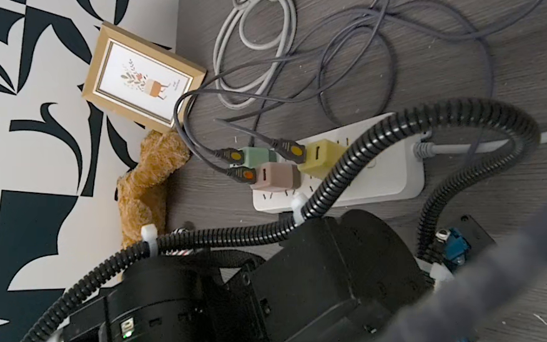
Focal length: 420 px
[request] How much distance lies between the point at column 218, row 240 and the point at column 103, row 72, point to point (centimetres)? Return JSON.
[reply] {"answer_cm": 57.4}
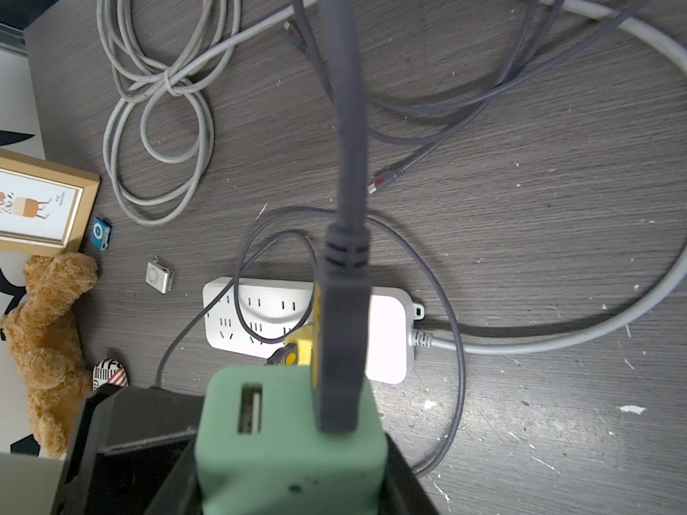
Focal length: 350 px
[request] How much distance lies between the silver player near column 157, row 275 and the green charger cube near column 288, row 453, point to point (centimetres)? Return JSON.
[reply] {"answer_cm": 43.4}
